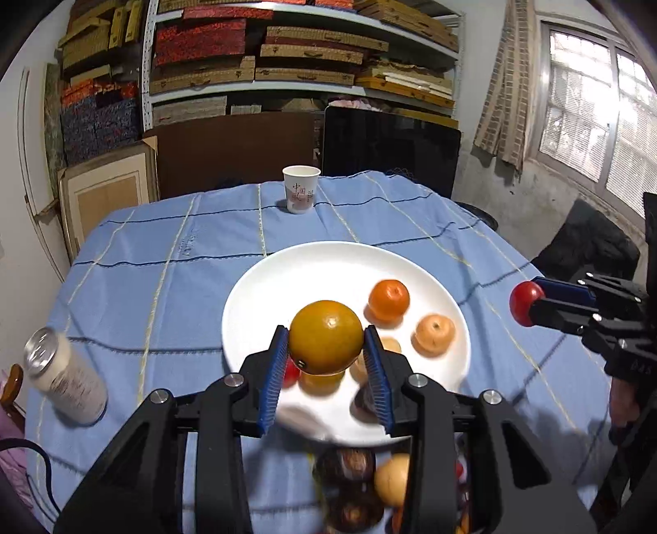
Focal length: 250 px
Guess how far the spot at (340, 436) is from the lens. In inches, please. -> Approximately 6.0 inches.
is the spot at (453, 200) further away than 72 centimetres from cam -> Yes.
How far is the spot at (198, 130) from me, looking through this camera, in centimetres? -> Approximately 98.0 centimetres.
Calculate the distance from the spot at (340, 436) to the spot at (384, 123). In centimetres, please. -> Approximately 143.4 centimetres.
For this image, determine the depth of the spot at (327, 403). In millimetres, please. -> Approximately 196 millimetres.
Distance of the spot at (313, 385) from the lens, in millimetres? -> Approximately 200 millimetres.
